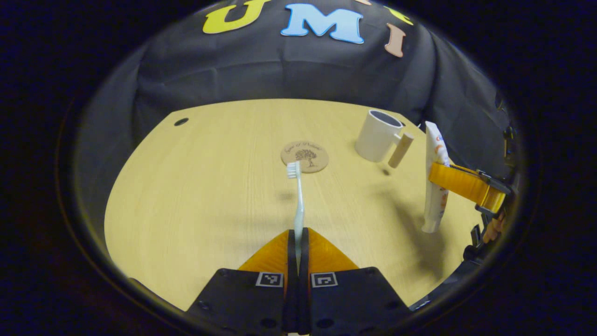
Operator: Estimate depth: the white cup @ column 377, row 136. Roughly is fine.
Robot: about 10 in
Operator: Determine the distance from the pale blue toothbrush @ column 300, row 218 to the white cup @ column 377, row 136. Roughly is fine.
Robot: about 9 in
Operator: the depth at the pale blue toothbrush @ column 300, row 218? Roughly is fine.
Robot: about 6 in
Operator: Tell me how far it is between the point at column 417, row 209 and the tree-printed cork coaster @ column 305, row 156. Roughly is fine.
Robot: about 11 in
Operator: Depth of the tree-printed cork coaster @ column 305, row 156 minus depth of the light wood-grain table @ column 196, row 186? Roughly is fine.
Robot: about 3 in
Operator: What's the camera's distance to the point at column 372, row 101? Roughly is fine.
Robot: about 26 in
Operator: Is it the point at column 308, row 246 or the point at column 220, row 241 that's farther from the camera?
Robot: the point at column 220, row 241
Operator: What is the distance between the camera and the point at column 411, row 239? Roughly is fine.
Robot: about 7 in
